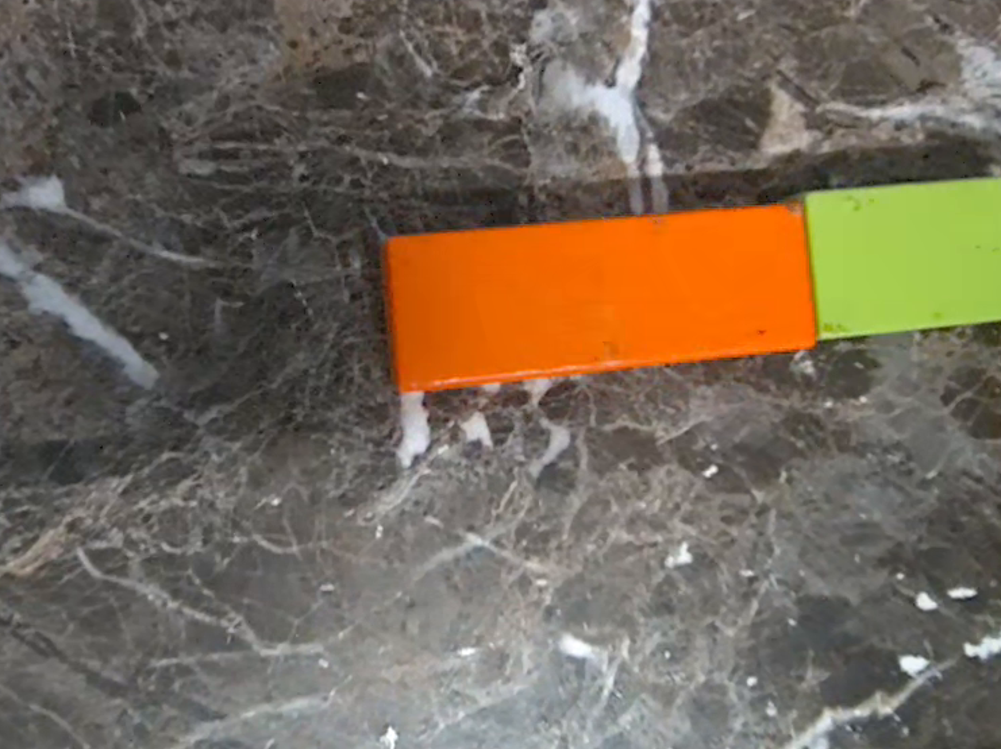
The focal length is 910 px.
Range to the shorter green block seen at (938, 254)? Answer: That's 19.5 centimetres.
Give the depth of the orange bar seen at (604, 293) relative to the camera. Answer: It's roughly 18.4 centimetres from the lens.
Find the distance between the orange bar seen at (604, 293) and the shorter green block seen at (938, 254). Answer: ~7.5 centimetres
